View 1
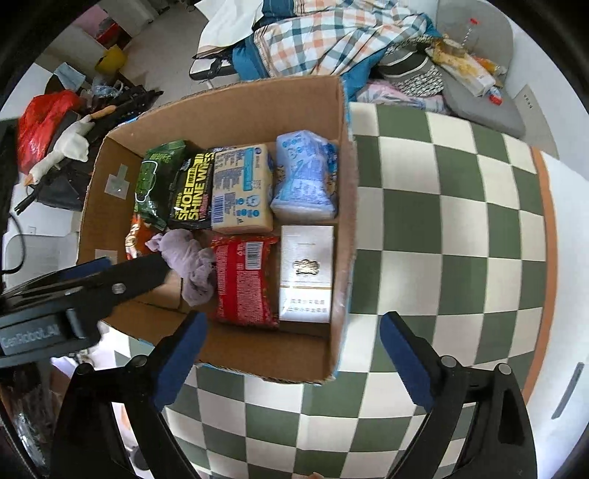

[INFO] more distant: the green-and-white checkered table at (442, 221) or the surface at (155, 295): surface at (155, 295)
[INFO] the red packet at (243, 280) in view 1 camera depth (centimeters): 23
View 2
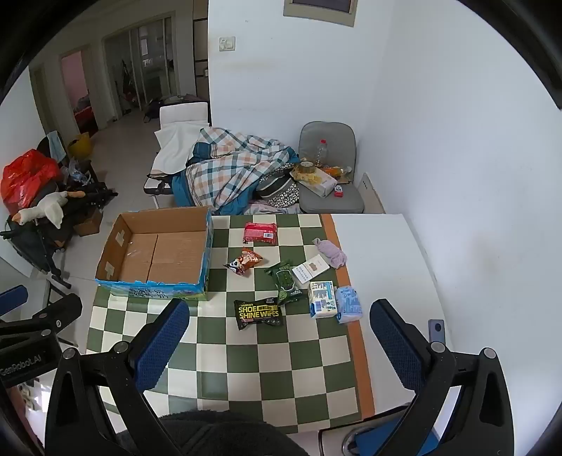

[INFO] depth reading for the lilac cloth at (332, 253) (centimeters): 62
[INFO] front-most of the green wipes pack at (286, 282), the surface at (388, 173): green wipes pack at (286, 282)
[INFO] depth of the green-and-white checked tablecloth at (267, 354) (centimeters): 47
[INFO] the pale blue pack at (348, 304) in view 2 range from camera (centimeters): 53
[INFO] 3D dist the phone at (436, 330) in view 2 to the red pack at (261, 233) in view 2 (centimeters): 65
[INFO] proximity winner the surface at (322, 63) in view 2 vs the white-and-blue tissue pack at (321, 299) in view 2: white-and-blue tissue pack at (321, 299) in view 2
